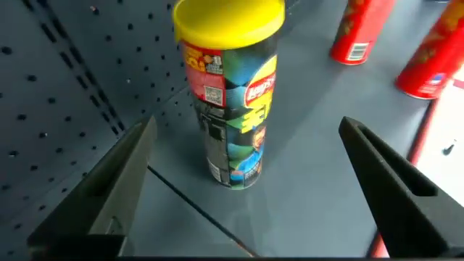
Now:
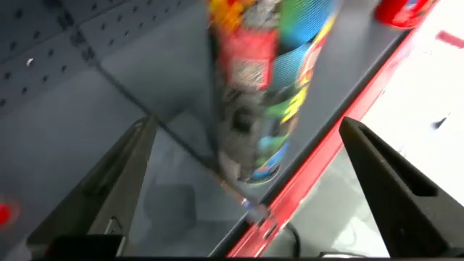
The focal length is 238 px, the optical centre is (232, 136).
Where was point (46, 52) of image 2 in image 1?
[96, 158]
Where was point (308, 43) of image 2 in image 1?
moved
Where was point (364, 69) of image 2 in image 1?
[405, 147]
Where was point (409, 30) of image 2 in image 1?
[433, 100]
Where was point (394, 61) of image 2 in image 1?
[430, 133]
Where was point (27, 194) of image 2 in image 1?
out of view
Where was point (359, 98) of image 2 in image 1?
hidden
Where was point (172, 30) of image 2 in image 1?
hidden
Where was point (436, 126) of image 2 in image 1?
[445, 154]
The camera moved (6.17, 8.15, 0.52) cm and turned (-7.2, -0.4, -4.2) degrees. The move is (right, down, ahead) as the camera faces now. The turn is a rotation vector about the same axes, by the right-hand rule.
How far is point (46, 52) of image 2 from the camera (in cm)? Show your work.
Same point in image 1: (96, 158)
Lens distortion: small
With the camera's turn undone = (96, 158) rotated by (7.2, 0.4, 4.2) degrees = (98, 118)
Parallax in y = 118 - 52 = 66 px
Pixels from centre = 118 - 136 = -18 px
Depth = (focal length * move down - pixels from centre * move ahead) / parallax = (238 * 8.15 - (-18) * 0.52) / 66 = (1939.7 - (-9.36)) / 66 = 1949.06 / 66 = 29.5 cm
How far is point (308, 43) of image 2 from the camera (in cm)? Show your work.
Same point in image 1: it moved, so can't triangulate
Depth ≈ 10.1 cm
